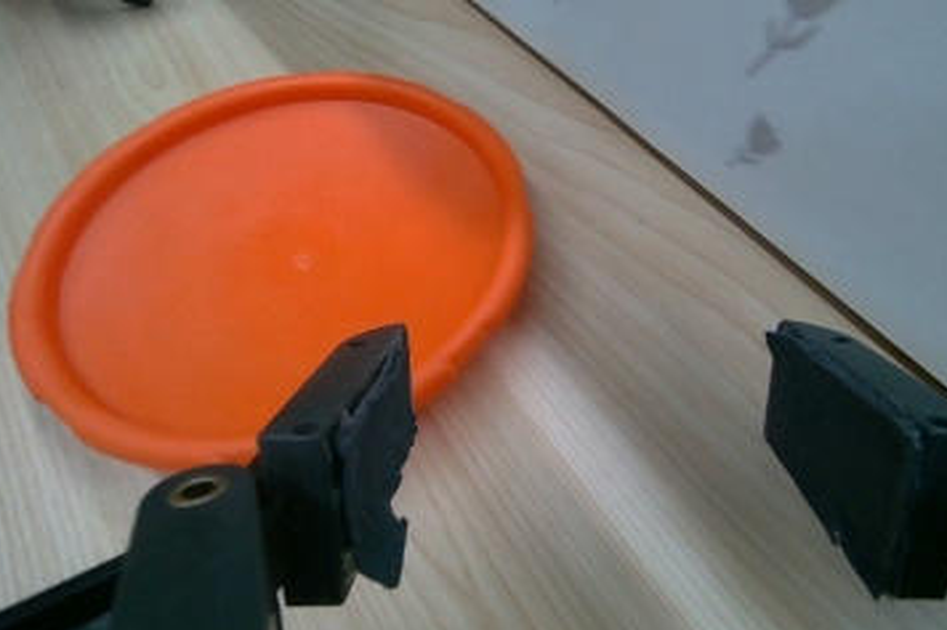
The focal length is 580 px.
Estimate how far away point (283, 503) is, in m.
0.066
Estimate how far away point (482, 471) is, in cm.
15.3
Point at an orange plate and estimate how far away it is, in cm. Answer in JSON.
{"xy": [304, 216], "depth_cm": 19.5}
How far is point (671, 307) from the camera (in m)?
0.180
